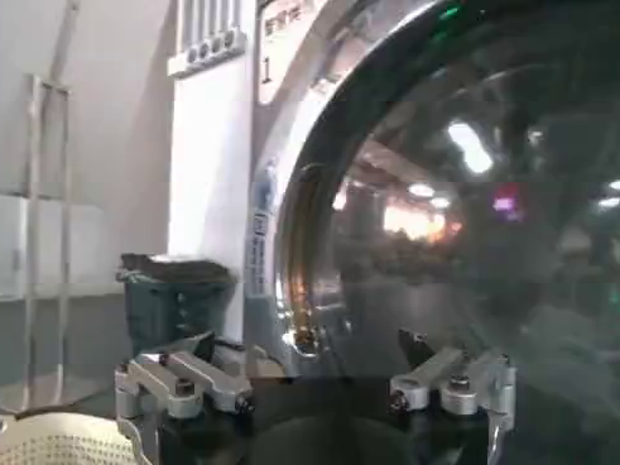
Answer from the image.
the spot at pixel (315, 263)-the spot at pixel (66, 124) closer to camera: the spot at pixel (315, 263)
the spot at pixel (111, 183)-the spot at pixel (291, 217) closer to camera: the spot at pixel (291, 217)
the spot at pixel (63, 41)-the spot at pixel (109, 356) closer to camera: the spot at pixel (63, 41)
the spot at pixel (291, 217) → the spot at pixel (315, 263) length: 0.06 m
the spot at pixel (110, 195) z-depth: 1.45 m
